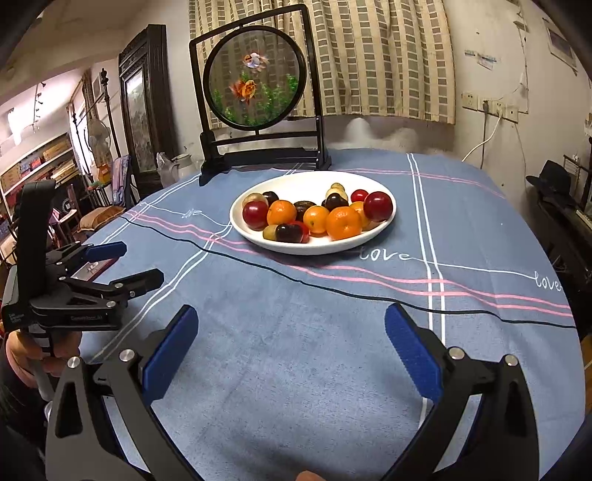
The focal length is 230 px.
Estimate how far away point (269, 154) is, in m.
0.571
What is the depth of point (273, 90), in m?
0.464
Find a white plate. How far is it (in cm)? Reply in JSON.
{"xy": [307, 186], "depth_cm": 43.2}
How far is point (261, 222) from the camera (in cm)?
32.3
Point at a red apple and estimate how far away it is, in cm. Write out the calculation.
Location: (377, 204)
Edges: (378, 191), (378, 221)
Size in pixels = 221 − 191 = 30 px
True size ≈ 3.7 cm
Depth = focal length × true size ÷ size in pixels = 230 × 3.7 ÷ 30 = 28.4 cm
